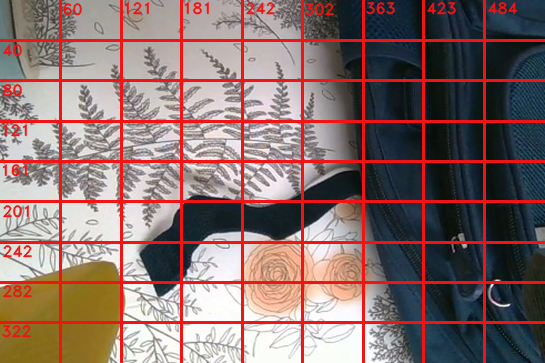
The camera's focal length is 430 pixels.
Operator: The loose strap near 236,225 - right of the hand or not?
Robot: No
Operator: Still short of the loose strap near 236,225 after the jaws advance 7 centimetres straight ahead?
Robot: Yes
